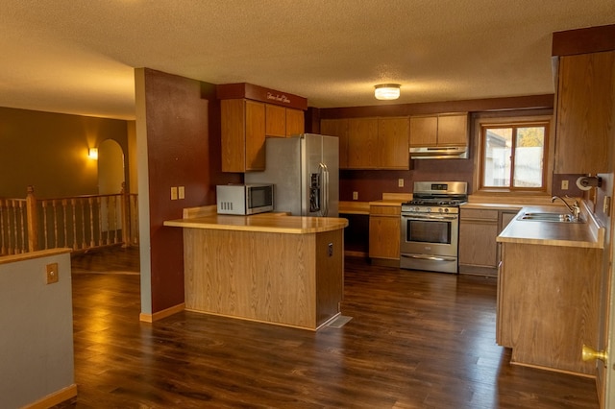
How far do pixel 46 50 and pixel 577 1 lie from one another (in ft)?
11.6

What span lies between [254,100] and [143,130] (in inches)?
51.8

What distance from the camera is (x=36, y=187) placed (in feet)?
25.6

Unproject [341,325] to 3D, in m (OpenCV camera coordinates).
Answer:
(0.29, 1.03, 4.09)

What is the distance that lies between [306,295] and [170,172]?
66.7 inches

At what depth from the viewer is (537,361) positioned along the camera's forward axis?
3240 millimetres

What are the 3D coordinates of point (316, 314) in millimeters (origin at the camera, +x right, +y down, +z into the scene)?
(76, 912, 4008)

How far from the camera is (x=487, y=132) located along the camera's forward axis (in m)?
6.52

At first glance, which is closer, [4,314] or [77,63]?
[4,314]

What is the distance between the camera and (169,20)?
2877mm

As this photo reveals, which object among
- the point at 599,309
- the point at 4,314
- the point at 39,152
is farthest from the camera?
the point at 39,152

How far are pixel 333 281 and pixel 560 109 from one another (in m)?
2.26

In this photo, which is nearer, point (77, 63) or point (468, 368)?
point (468, 368)

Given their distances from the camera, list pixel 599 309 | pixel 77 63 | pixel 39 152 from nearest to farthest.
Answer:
pixel 599 309 < pixel 77 63 < pixel 39 152

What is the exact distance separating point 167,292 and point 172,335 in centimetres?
64

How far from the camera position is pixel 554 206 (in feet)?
19.2

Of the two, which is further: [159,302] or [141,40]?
[159,302]

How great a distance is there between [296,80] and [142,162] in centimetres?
170

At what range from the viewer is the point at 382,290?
17.4 feet

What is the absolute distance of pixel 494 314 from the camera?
4.41 meters

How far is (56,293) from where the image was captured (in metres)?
2.71

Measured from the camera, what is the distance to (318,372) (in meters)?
3.18

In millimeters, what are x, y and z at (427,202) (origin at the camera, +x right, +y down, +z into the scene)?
(1624, -33, 6566)
